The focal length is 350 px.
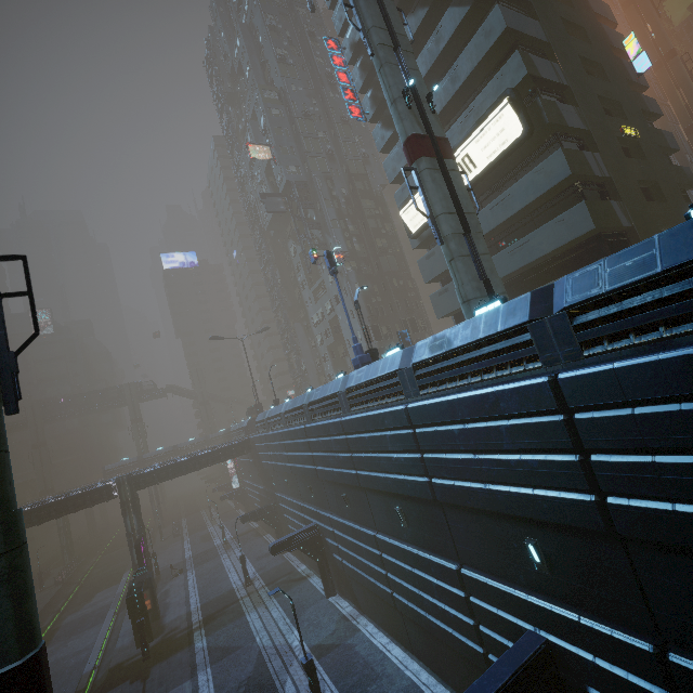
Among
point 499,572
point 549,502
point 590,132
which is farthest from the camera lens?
point 590,132

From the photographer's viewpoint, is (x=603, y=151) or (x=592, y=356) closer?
(x=592, y=356)

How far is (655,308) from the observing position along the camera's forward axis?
22.0 ft

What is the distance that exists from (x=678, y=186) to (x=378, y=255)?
2933cm

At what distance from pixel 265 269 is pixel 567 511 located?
59.7 m

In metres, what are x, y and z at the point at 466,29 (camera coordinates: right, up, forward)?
(7.36, 19.50, 21.33)

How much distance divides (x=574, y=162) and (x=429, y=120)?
856 cm

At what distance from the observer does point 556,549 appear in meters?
9.10

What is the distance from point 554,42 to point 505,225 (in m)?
11.0

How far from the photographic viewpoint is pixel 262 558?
3528 centimetres

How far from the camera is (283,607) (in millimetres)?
24812

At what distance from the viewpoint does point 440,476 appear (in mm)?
12336

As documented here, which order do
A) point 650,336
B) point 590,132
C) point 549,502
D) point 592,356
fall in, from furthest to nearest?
point 590,132, point 549,502, point 592,356, point 650,336

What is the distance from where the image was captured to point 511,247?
20.7 meters

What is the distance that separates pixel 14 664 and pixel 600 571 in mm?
11783

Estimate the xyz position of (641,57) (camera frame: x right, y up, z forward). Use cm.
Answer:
(2140, 2092, 2512)

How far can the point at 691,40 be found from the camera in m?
77.0

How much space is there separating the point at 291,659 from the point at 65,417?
7661 cm

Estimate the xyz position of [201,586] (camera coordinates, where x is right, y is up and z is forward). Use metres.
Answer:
(-13.73, -22.78, 32.91)

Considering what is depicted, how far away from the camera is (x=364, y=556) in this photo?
1914 centimetres

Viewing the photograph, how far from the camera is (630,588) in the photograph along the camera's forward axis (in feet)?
25.2

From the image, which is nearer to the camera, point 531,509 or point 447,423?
point 531,509

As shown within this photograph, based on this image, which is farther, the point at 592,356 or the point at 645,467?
the point at 592,356
